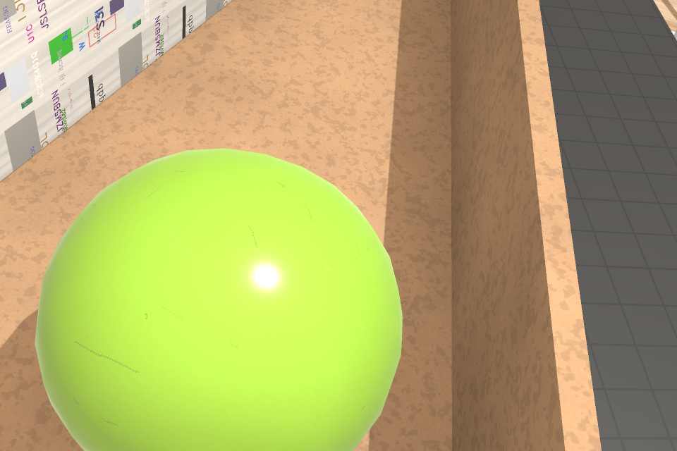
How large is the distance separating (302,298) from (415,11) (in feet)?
0.762

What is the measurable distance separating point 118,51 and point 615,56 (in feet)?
0.722

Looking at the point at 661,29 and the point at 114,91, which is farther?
the point at 661,29

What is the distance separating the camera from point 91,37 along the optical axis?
0.249 m

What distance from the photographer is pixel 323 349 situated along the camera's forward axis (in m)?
0.143

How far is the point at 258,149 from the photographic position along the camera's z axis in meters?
0.271

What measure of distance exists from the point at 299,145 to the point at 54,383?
144mm

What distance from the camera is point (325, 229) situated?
15.1cm

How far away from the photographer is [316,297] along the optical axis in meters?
0.143

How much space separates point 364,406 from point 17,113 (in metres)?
0.148

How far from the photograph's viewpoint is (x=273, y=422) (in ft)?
0.464

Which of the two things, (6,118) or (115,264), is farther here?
(6,118)

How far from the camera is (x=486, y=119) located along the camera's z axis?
0.778 ft

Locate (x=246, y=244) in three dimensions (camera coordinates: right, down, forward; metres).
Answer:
(-0.017, 0.003, 0.141)

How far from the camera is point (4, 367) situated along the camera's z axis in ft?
0.666

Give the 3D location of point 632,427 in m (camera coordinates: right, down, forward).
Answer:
(0.086, 0.059, 0.225)

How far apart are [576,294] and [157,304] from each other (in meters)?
0.083

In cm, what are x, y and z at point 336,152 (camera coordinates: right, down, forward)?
(-0.1, -2.6, 27.6)

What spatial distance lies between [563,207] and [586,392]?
4.7 centimetres

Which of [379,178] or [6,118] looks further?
[379,178]

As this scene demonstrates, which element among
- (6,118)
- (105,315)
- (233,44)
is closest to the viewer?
(105,315)

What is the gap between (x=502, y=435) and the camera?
16.8 centimetres

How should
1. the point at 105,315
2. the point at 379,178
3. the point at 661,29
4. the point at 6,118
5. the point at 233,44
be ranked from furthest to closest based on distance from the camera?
1. the point at 661,29
2. the point at 233,44
3. the point at 379,178
4. the point at 6,118
5. the point at 105,315
